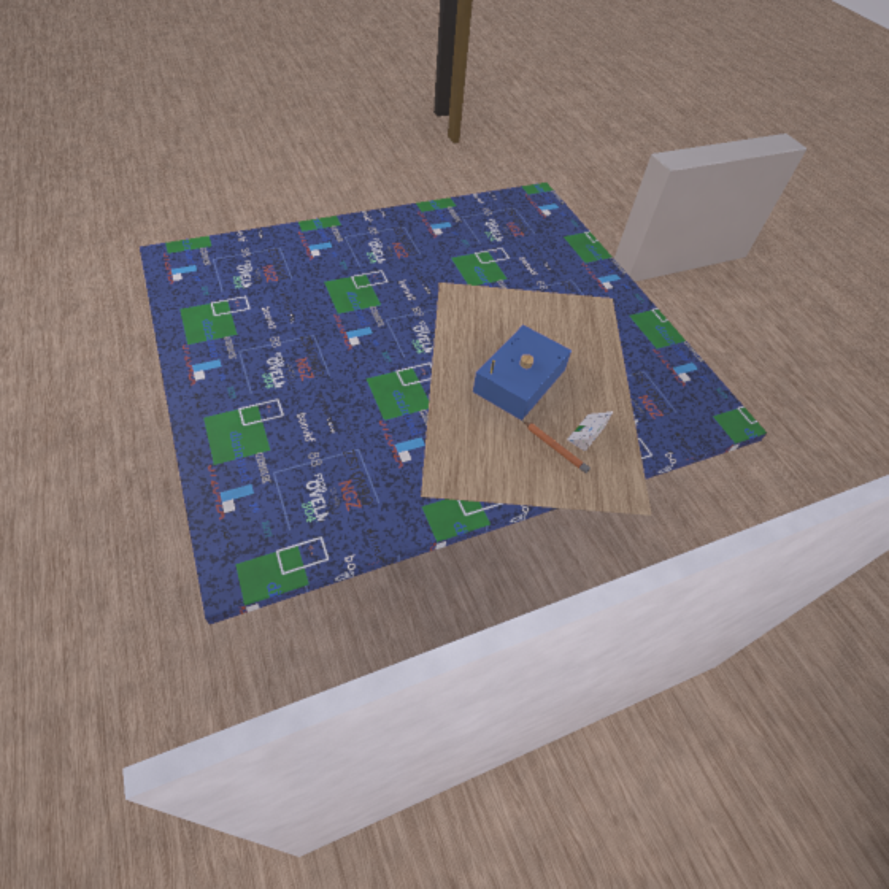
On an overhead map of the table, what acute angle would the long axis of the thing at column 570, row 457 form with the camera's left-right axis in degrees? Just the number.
45
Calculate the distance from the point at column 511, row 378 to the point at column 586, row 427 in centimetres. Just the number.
15.9
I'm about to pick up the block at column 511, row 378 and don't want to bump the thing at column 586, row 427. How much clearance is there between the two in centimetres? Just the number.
8.6
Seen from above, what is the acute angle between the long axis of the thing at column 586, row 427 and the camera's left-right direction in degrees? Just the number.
52
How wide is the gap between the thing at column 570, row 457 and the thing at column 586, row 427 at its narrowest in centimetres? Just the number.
2.4
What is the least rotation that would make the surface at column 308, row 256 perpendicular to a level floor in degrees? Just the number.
90
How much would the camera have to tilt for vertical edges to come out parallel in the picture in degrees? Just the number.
53
